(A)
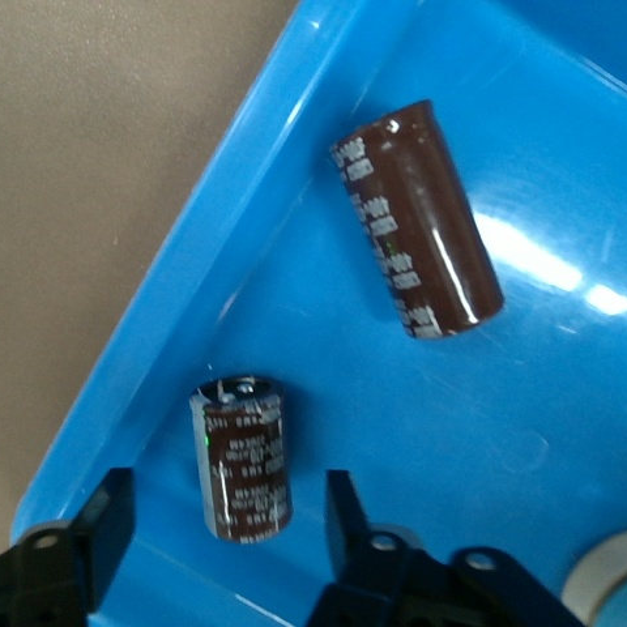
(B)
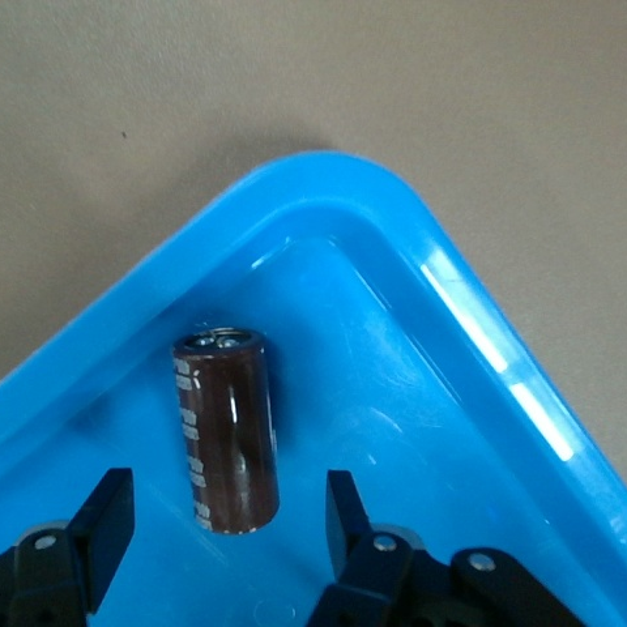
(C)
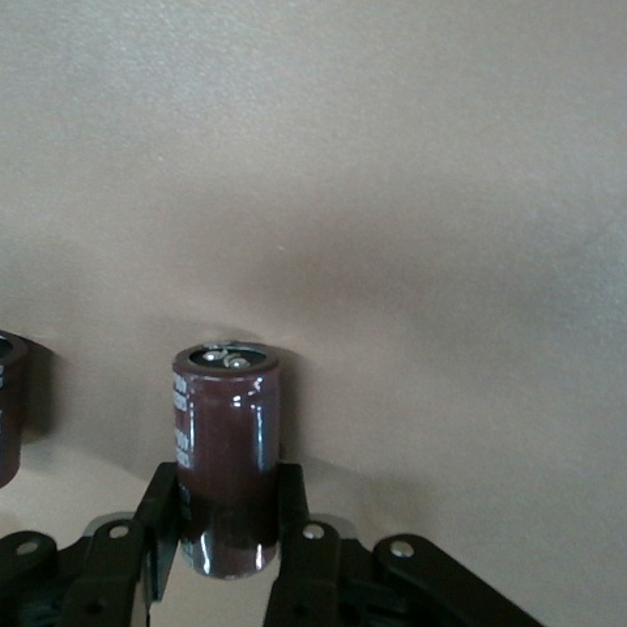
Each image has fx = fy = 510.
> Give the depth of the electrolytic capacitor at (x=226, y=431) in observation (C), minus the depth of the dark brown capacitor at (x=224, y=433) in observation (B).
-2.0 centimeters
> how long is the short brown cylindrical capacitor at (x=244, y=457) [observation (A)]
5.2 centimeters
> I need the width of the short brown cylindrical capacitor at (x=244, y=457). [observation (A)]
2.7 centimeters
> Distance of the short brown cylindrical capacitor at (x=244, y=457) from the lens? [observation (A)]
15.2 centimeters
